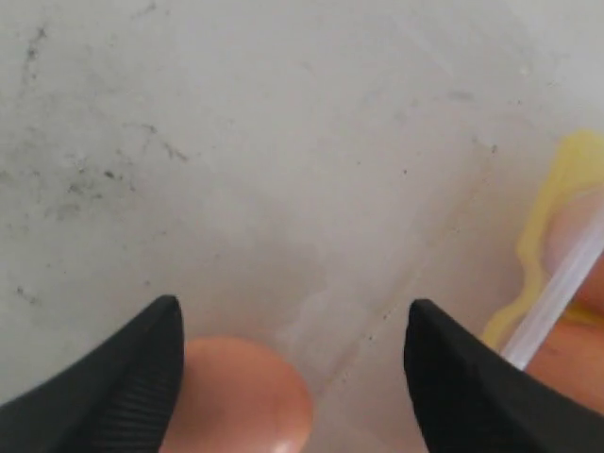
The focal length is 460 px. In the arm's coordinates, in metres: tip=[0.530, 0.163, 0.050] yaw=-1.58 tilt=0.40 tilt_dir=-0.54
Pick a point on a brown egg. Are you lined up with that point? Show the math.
Brown egg: at (243, 400)
Spot straight below the gripper: (269, 295)
Offset right in the picture: about -0.014 m
Offset up in the picture: about -0.017 m
Picture right, in the arm's axes = (cos(yaw), sin(yaw)) = (cos(-1.58), sin(-1.58)) = (-0.009, -1.000)
Picture up, in the arm's axes = (-sin(yaw), cos(yaw)) = (1.000, -0.009)
Move = offset right * picture right + offset up * picture up = -0.014 * (-0.009, -1.000) + (-0.017) * (1.000, -0.009) = (-0.017, 0.014) m
Target = tip + move = (0.530, 0.163) + (-0.017, 0.014) = (0.513, 0.177) m
Distance to move = sqrt((-0.017)^2 + 0.014^2) = 0.022 m
Lined up (within 0.02 m)? 0.022 >= 0.02, so no
